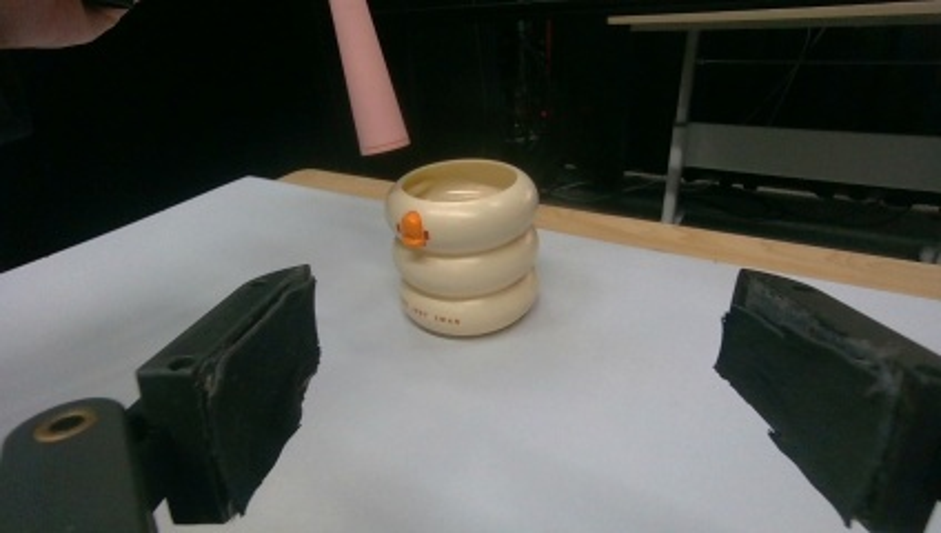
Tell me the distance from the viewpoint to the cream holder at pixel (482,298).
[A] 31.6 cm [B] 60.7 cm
A
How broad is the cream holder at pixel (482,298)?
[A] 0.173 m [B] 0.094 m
B
